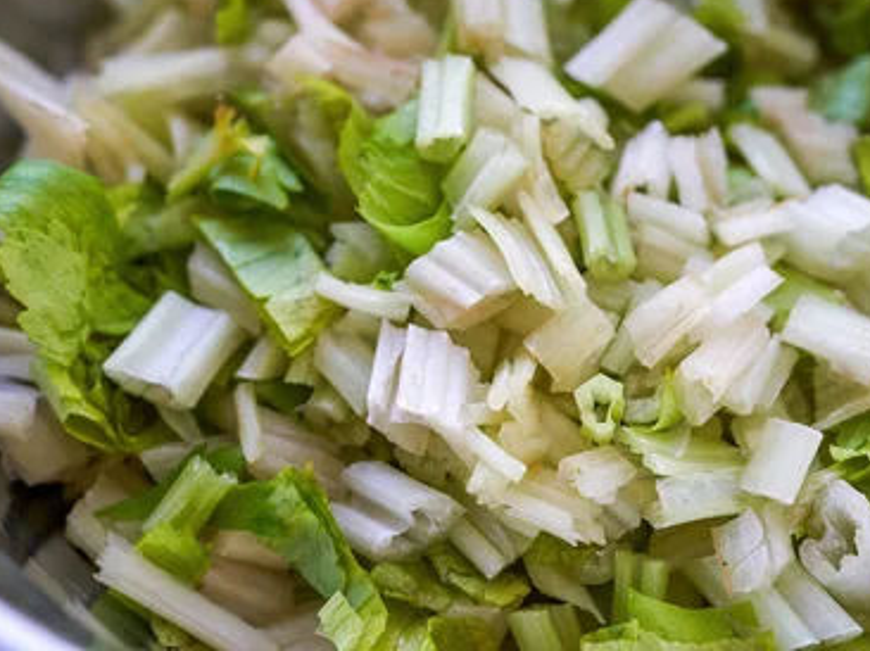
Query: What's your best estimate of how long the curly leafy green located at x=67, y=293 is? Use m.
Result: 0.045 metres
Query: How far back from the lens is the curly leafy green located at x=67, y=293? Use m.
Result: 0.300 metres
